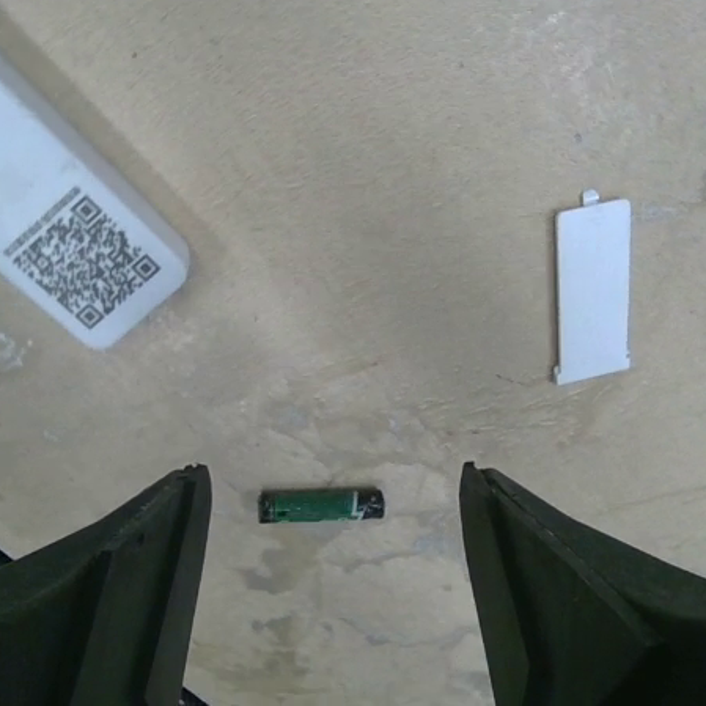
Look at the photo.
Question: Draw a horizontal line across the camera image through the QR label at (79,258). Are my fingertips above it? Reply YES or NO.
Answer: NO

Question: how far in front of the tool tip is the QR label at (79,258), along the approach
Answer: 1.8 inches

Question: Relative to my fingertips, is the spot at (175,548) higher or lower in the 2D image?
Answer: lower

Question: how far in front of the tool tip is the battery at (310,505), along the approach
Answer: 1.5 inches

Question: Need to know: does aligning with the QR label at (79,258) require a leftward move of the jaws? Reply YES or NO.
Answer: YES

